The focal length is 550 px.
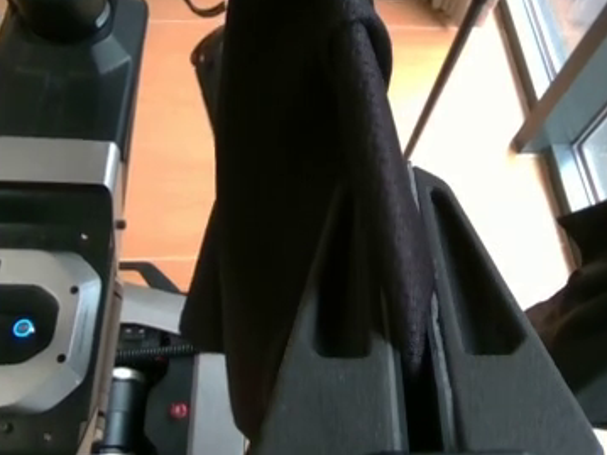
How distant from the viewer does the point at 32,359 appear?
49.4cm

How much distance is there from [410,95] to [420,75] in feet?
0.29

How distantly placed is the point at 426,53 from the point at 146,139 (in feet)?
2.97

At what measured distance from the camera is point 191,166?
1.54 metres

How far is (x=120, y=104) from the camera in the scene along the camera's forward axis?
1.875ft

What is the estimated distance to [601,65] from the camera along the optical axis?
116.7cm

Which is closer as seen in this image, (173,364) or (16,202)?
(16,202)

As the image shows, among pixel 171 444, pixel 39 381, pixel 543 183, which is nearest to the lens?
pixel 39 381

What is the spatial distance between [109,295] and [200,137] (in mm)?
1088

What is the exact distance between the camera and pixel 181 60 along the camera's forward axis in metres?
1.68

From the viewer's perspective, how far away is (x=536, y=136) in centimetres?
145.0

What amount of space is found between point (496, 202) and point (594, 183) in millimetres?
270

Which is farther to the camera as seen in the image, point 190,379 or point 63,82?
point 190,379

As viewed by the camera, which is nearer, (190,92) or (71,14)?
(71,14)

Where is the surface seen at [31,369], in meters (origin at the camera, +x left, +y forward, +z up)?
(0.232, 0.490, -0.121)

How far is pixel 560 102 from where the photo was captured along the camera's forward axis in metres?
1.30

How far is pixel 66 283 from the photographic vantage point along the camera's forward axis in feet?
1.72

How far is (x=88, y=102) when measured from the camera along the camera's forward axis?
57.0 cm

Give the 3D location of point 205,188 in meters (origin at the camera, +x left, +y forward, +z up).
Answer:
(0.264, 1.512, 0.109)

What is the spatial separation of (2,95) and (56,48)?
71mm

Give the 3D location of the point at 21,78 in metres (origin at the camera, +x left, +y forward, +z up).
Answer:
(0.285, 0.570, 0.152)

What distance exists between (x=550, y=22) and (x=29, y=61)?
62.43 inches

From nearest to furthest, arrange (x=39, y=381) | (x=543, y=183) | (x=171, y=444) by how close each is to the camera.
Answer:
(x=39, y=381) < (x=171, y=444) < (x=543, y=183)
